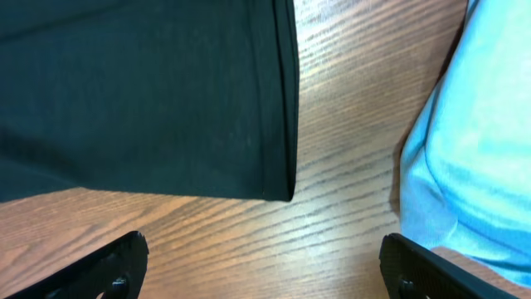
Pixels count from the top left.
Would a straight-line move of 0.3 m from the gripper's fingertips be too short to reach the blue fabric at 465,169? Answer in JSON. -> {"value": false}
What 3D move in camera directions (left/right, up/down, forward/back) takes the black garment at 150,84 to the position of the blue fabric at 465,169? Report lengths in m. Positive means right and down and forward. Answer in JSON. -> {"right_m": 0.218, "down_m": 0.064, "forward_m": -0.040}
